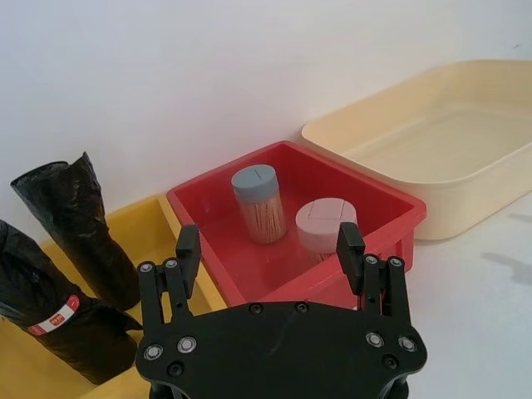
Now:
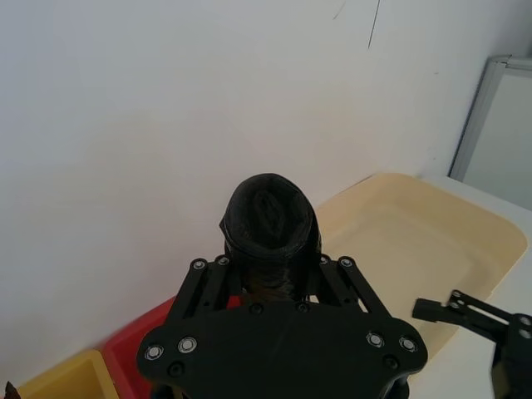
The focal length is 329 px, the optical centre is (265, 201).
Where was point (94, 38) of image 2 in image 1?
out of view
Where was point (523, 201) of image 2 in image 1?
out of view
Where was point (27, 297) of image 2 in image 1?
[104, 121]
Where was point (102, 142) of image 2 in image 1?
out of view
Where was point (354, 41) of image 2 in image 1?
out of view
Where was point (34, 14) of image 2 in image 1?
out of view
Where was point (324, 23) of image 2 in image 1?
out of view
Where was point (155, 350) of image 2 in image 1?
on the gripper
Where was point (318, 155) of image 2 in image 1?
[368, 32]
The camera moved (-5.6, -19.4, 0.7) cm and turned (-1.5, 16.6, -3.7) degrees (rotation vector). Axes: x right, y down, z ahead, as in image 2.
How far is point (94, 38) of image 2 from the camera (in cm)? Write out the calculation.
Match in image 1: out of view, so can't triangulate
Depth by eye ≈ 24.2 cm
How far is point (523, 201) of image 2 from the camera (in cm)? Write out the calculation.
Match in image 1: out of view, so can't triangulate
Depth by eye ≈ 84.4 cm
